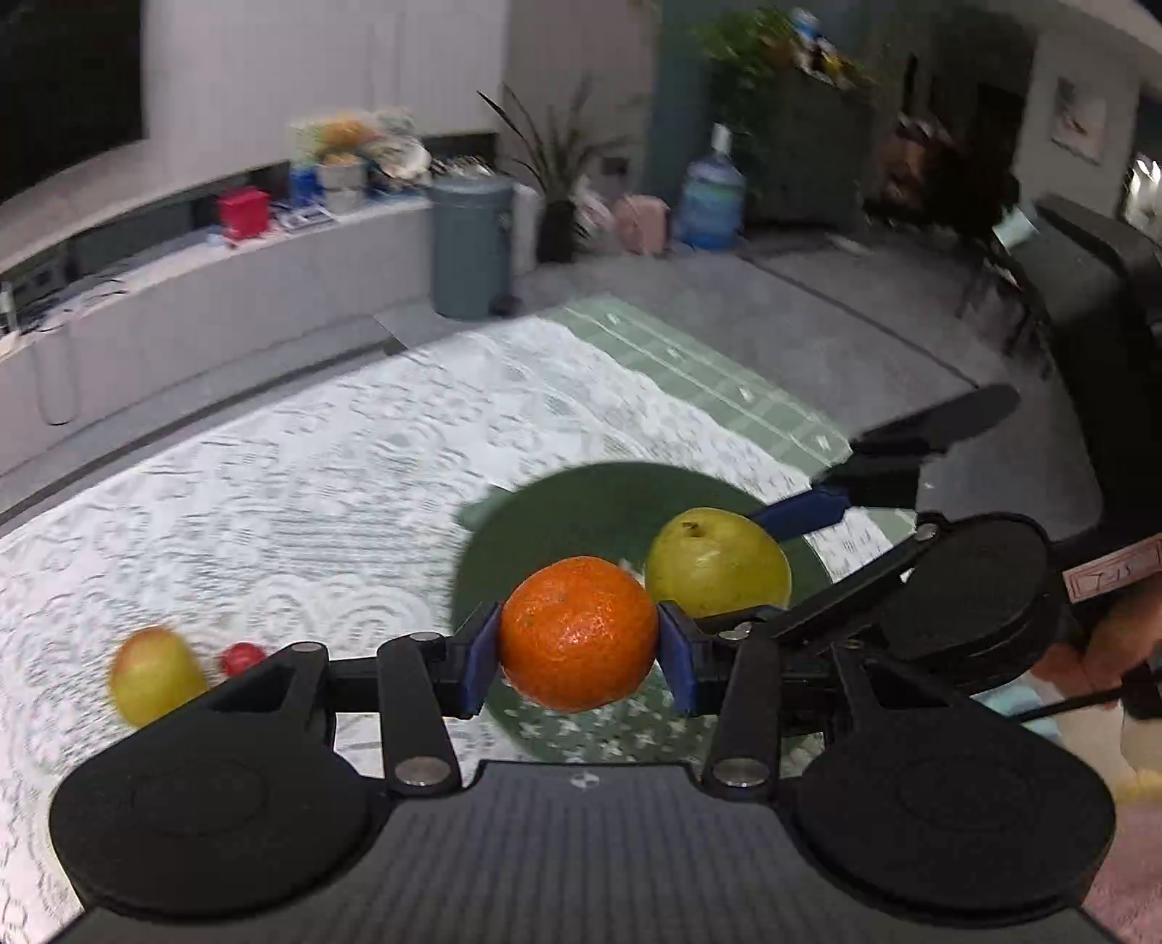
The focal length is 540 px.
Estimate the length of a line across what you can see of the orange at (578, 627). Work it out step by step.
Real size ≈ 4.2 cm
Edges: (578, 557), (578, 711)
Size in the image = 711 − 557 = 154 px
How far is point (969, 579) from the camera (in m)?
0.107
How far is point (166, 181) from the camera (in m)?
1.012
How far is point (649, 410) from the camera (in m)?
0.512
